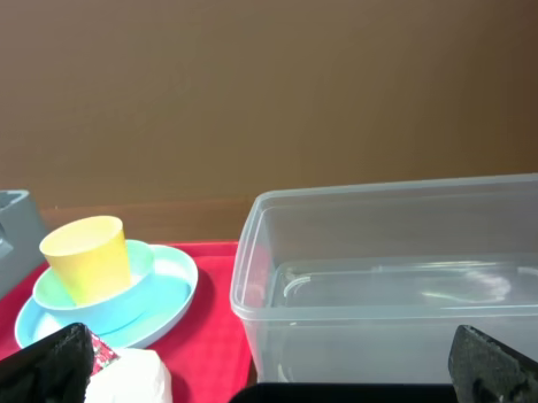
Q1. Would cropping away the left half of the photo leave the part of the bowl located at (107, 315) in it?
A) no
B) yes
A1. A

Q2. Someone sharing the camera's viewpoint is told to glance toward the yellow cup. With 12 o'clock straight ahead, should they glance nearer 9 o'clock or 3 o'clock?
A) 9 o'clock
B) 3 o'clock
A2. A

